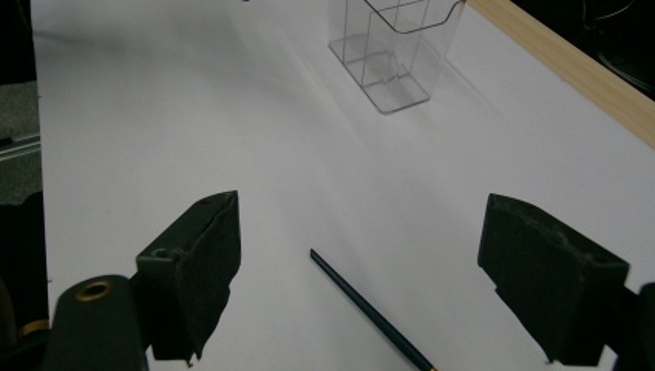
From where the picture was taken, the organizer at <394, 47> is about 25.8 cm away.
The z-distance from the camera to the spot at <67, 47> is 37.0 cm.
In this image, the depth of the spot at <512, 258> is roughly 8.4 cm.
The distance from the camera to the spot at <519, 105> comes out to 33.2 cm.
